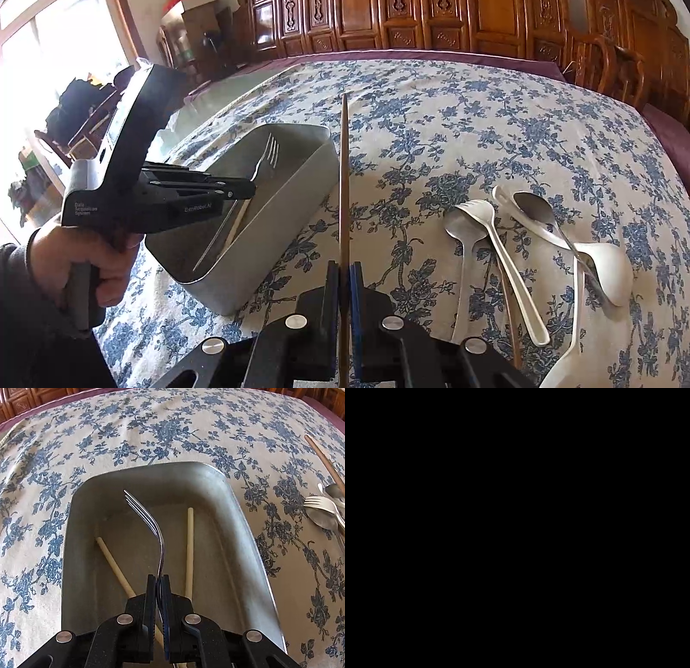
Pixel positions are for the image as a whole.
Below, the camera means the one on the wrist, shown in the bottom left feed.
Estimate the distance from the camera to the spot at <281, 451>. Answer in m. 0.268 meters
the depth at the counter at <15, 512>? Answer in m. 0.201 meters
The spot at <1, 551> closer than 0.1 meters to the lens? no
